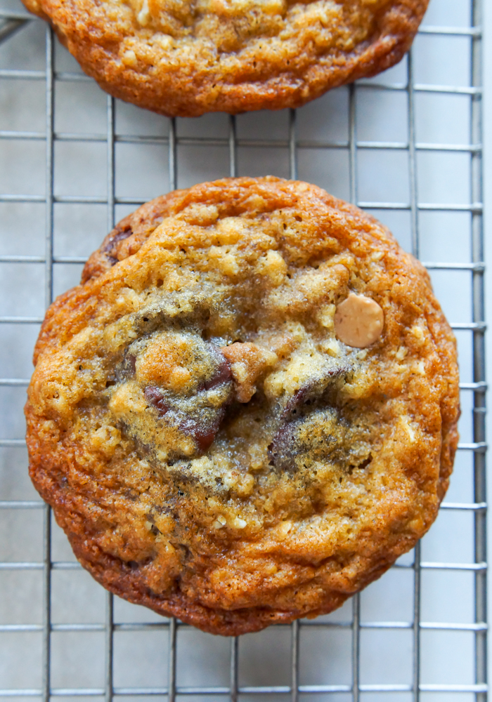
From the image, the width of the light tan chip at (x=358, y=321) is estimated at 10 mm.
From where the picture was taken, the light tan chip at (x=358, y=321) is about 183 mm away.
